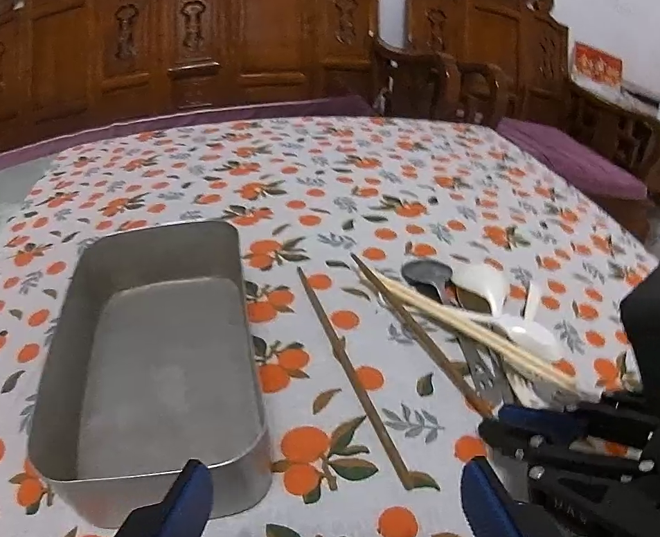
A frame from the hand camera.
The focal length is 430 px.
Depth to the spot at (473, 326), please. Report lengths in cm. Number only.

29.5

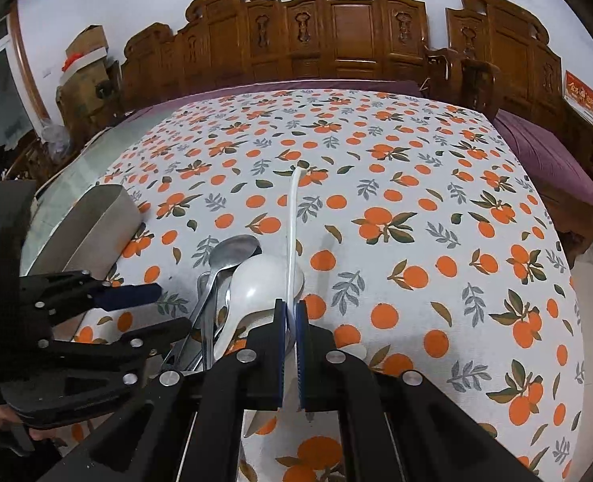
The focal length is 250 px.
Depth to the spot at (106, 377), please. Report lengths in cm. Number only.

7.9

